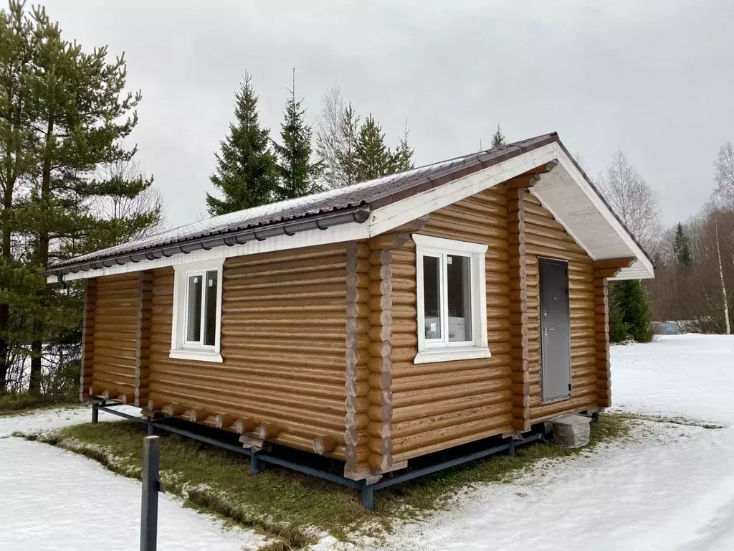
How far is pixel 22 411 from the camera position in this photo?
11.8 meters

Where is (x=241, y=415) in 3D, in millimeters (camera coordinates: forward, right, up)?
(6398, -1588, -1770)

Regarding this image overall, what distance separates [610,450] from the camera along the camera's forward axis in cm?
738

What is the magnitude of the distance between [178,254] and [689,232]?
4723cm

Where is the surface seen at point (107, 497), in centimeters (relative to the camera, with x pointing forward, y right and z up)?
(575, -297, -253)

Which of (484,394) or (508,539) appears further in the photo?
(484,394)

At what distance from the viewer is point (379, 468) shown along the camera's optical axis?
15.8 ft

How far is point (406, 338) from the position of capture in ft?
17.3

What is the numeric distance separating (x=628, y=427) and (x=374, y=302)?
6.31m

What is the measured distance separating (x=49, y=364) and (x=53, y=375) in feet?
3.38

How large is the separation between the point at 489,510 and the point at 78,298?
11469mm

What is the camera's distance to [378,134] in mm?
23703

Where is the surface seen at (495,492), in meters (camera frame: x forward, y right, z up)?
(5.57, 1.42, -2.40)

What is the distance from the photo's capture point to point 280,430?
5.80 meters

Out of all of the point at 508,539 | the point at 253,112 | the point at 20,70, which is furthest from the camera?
the point at 253,112

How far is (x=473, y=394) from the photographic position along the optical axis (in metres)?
6.08

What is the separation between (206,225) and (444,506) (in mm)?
7244

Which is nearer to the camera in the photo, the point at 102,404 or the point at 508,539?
the point at 508,539

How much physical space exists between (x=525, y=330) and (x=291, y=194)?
52.8 feet

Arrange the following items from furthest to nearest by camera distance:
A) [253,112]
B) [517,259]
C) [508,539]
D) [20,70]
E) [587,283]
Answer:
[253,112]
[20,70]
[587,283]
[517,259]
[508,539]

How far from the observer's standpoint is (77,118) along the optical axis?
12516 mm

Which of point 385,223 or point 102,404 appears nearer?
point 385,223

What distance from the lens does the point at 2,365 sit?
1264 cm
